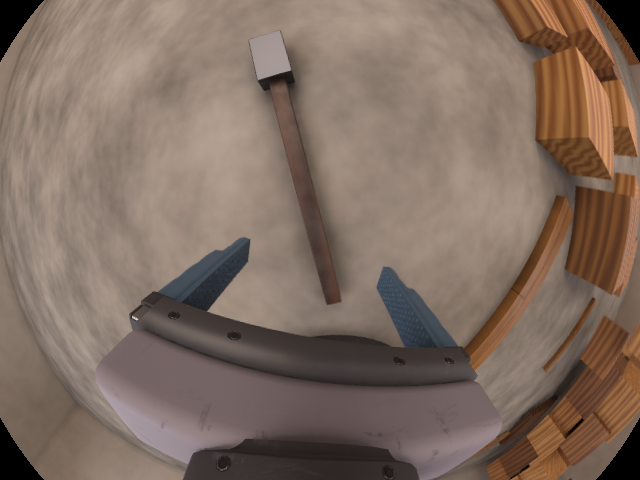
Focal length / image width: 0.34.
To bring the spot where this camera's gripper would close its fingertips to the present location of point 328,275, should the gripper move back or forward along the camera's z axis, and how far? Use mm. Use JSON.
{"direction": "forward", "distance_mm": 186}

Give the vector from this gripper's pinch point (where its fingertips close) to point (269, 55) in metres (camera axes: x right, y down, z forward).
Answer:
(-0.080, -0.331, 0.064)

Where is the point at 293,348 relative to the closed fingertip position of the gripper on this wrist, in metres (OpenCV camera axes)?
(-0.004, 0.013, -0.141)

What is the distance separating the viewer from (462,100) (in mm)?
328

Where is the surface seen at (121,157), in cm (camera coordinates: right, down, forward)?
(-47.8, -19.9, 35.2)

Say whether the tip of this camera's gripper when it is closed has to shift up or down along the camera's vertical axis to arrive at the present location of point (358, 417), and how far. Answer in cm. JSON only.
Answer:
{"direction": "down", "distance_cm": 2.2}

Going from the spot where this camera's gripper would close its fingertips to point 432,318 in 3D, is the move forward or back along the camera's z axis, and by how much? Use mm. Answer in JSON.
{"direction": "back", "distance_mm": 85}

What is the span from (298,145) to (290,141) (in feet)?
0.049

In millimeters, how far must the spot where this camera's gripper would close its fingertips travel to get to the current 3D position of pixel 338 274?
226

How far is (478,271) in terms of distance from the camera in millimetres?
428

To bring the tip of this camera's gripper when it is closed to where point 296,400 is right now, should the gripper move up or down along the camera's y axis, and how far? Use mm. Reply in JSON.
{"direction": "down", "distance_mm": 18}

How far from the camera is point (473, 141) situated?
35.2 centimetres

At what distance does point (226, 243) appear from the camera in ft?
1.339

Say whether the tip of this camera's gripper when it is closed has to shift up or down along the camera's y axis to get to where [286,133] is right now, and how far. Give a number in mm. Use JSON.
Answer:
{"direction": "up", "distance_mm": 197}

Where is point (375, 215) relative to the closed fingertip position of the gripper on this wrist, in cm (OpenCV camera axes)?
(10.6, -6.8, 18.8)

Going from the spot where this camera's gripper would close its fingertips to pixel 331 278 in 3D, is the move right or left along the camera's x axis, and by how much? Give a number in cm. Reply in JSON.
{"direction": "right", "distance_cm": 2.5}

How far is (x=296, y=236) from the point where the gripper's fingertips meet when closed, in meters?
0.204

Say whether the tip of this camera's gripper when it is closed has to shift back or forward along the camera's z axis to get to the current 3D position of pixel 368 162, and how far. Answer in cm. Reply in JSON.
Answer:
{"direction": "forward", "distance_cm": 16.3}

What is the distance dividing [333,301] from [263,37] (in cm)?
50.6
